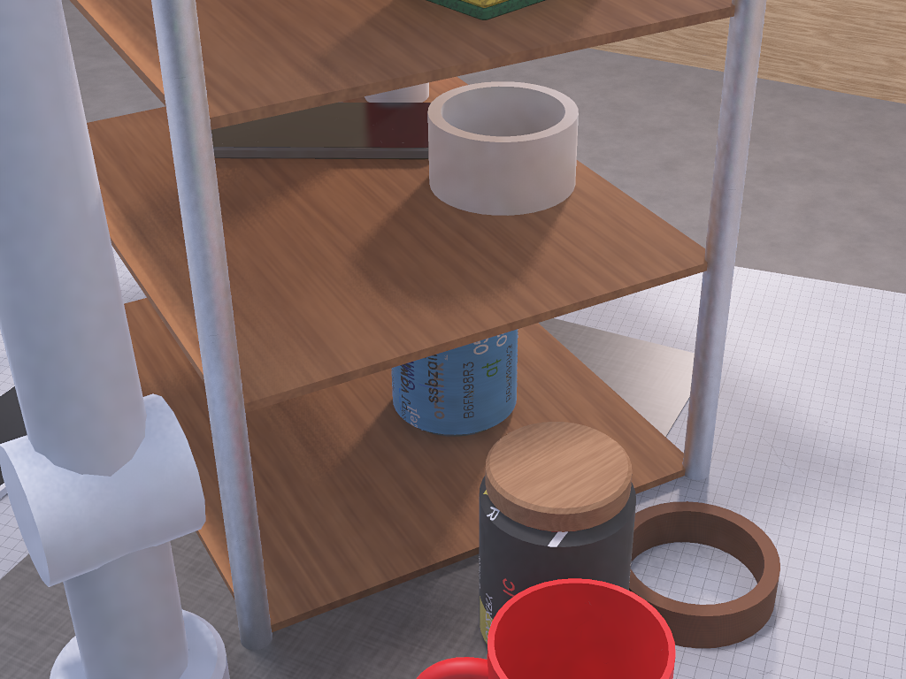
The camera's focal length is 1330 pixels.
Question: Can you estimate how far the jar at (553, 512) is from the phone at (331, 133)?
A: 355mm B: 540mm C: 822mm D: 1252mm
Answer: A

Question: Depth ordering question: the phone at (331, 133) in front of the jar at (553, 512) relative to the camera?
A: Yes B: No
Answer: B

Question: Which is farther away in this picture, point (825, 148) or point (439, 395)?
A: point (439, 395) B: point (825, 148)
Answer: B

Question: What depth would a depth sensor at the camera report for point (73, 653)?
A: 465mm B: 325mm C: 665mm
Answer: C

Question: For my depth test, please say which of point (802, 1) and point (222, 582) is the farther object.
A: point (222, 582) B: point (802, 1)
Answer: B

Question: Tell which is farther away: point (203, 197) or point (752, 632).
A: point (752, 632) B: point (203, 197)
Answer: A

